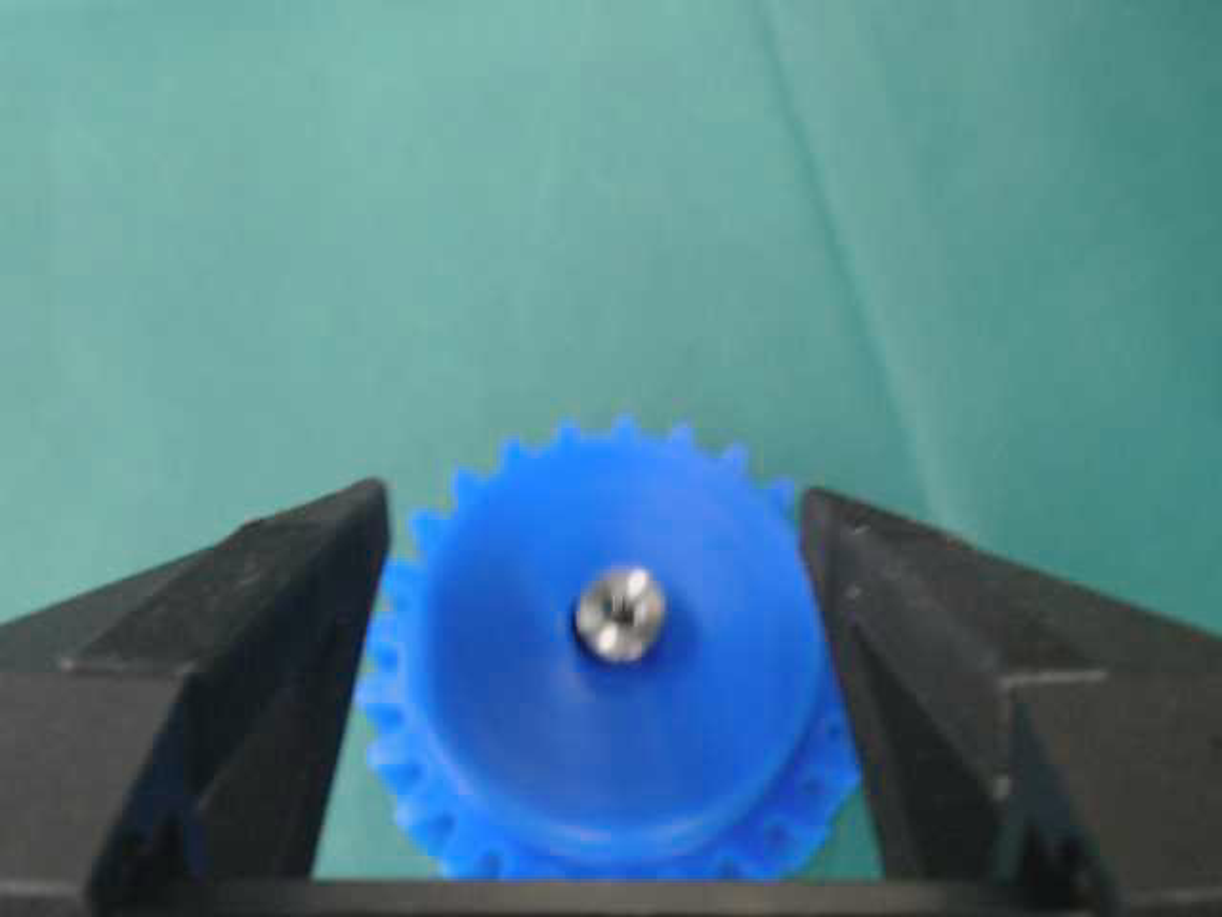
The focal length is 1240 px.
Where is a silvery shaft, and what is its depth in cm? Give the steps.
Position in the image: (621, 618)
Edge pixels: (619, 568), (619, 663)
Size in pixels = 663 - 568 = 95 px
Real size: about 1.4 cm
Depth = focal length * real size / size in pixels = 1240 * 1.4 / 95 = 18.3 cm
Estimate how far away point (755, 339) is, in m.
0.244
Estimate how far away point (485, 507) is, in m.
0.182
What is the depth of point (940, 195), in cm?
25.8
